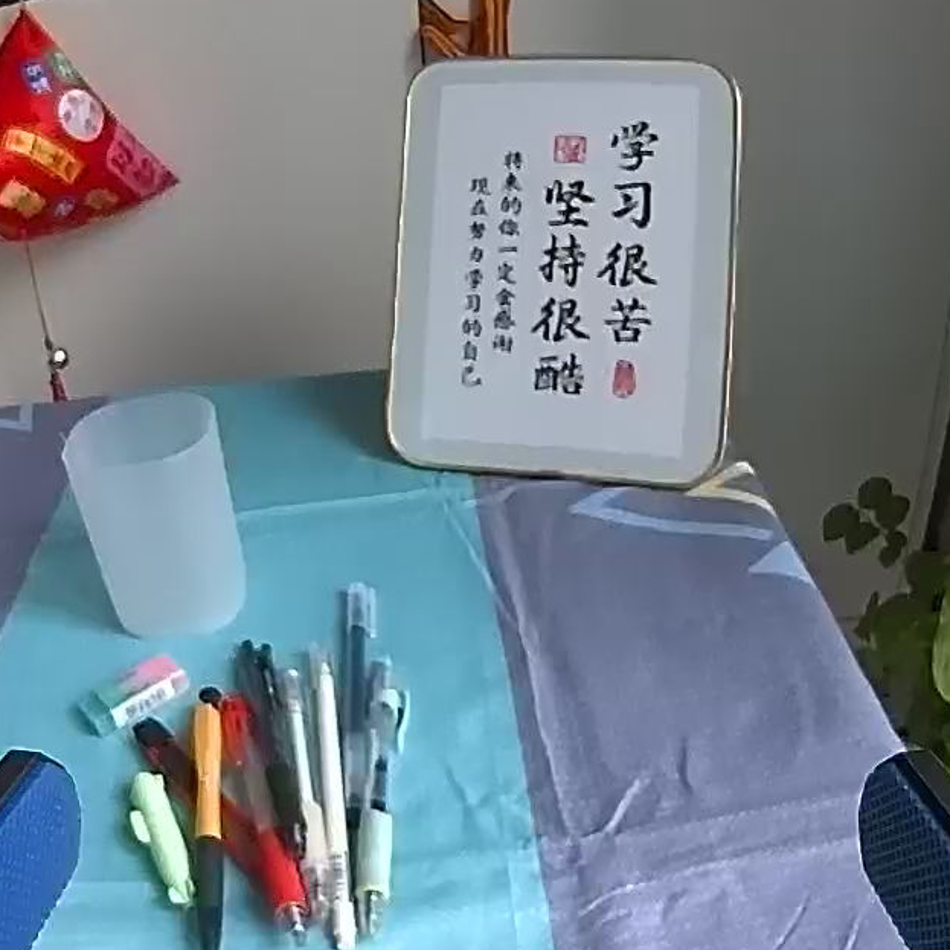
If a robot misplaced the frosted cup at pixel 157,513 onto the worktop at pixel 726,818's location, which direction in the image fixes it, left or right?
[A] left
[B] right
[A] left
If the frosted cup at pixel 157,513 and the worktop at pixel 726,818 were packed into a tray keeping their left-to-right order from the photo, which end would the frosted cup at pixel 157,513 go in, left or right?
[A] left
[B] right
[A] left
